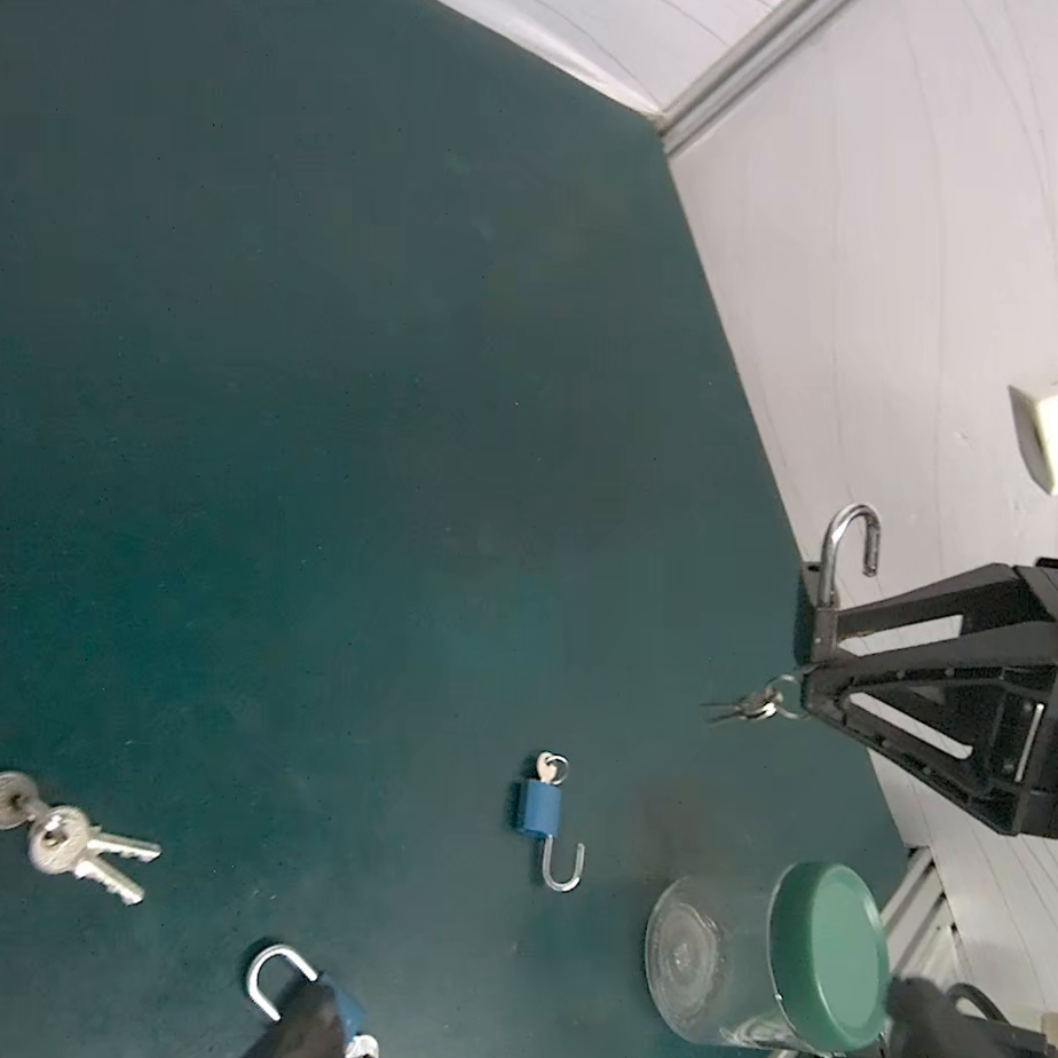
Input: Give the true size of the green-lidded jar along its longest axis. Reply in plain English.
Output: 130 mm, roughly.
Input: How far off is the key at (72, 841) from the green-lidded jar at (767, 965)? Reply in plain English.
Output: Somewhere around 298 mm.
